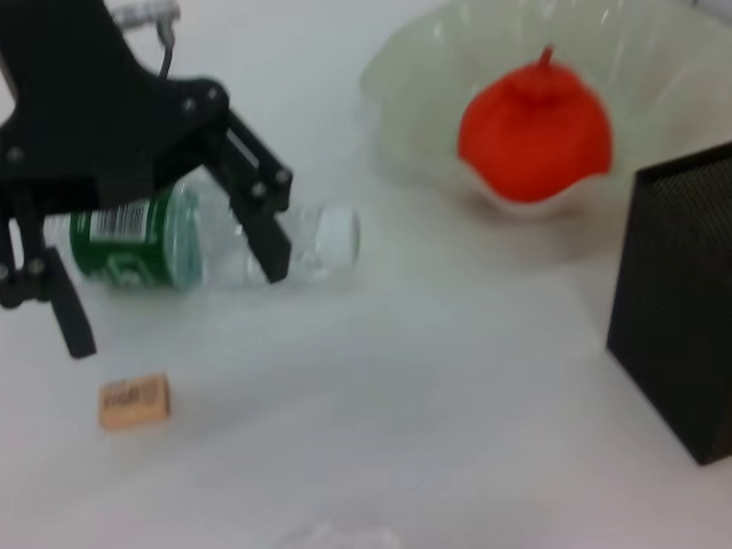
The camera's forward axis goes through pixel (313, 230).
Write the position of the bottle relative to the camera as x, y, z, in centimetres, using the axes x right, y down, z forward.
(-7.1, 0.6, 42.3)
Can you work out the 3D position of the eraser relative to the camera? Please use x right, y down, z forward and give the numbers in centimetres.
(-8.7, 8.3, 39.0)
